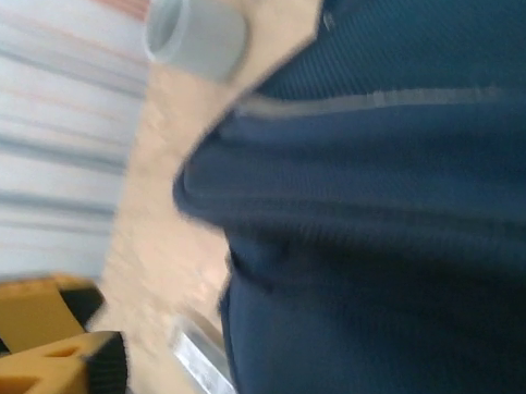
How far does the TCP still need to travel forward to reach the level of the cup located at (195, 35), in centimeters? Approx. 32.9 cm.
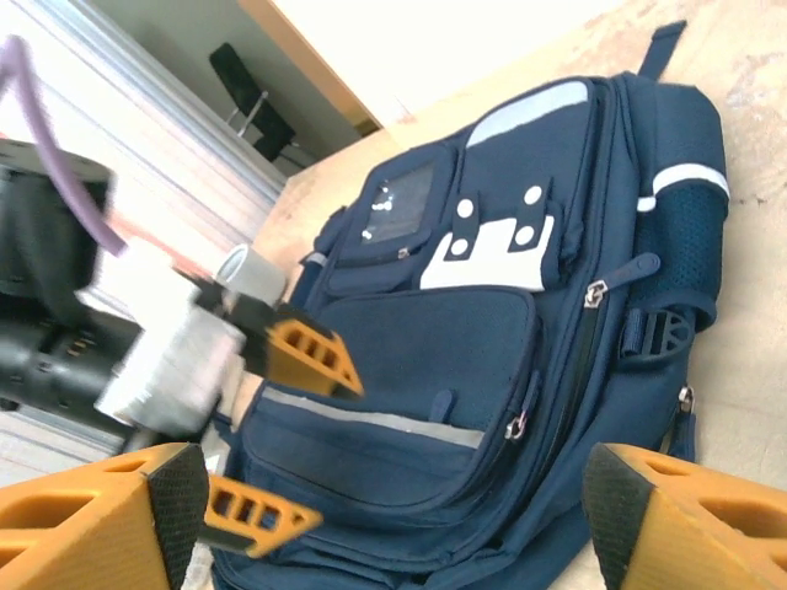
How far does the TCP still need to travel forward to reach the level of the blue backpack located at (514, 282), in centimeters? Approx. 19.5 cm.
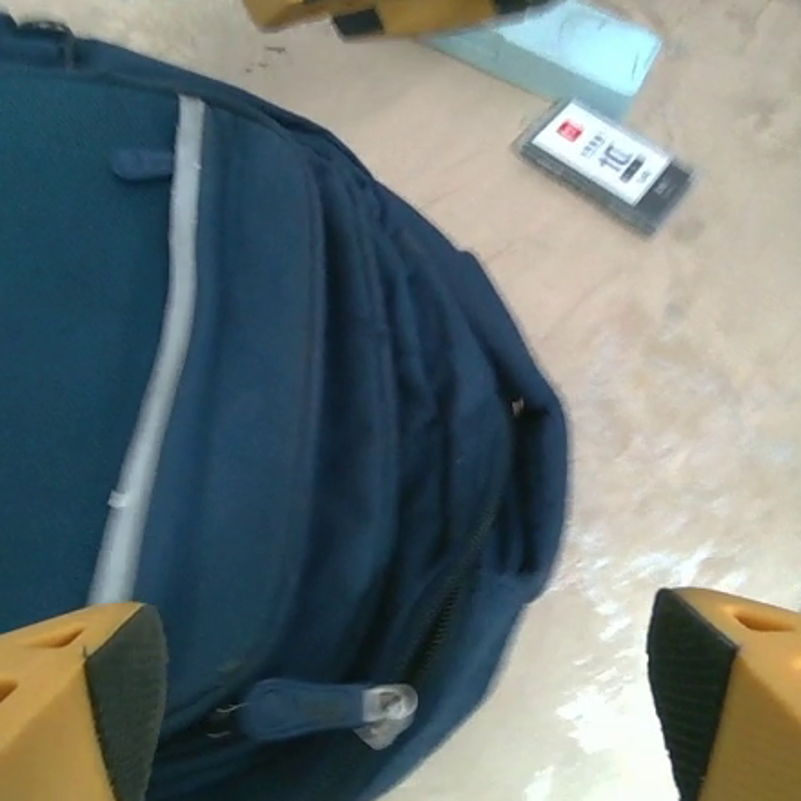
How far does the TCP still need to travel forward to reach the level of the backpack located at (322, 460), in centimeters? Approx. 10.8 cm.
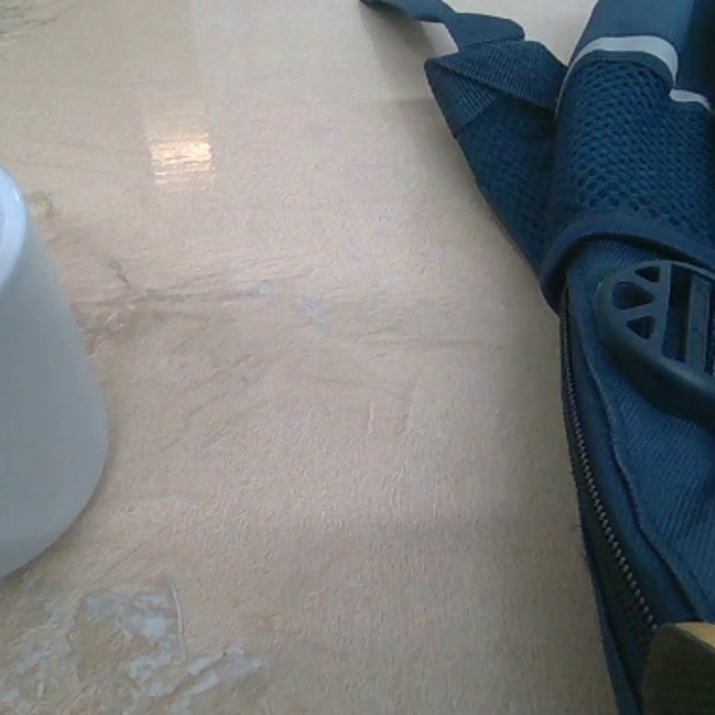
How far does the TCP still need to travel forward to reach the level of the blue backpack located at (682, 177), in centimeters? Approx. 12.9 cm.
